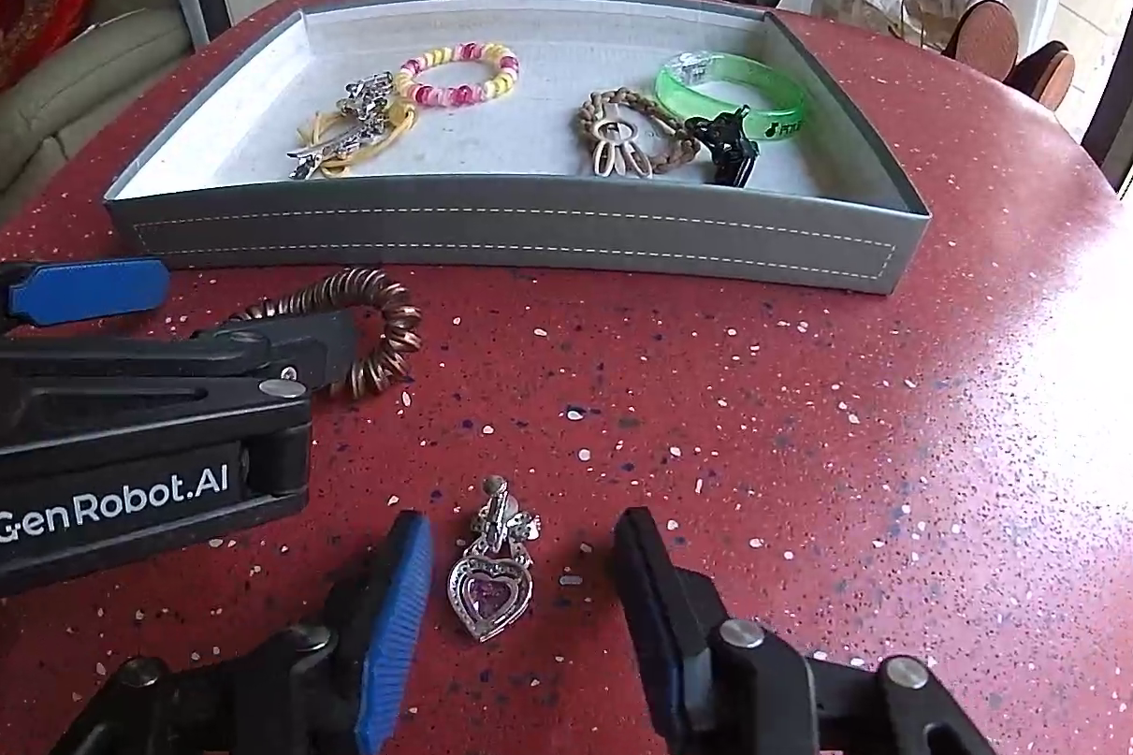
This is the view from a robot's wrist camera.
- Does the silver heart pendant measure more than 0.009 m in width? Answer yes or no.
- yes
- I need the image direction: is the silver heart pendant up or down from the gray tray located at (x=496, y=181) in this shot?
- down
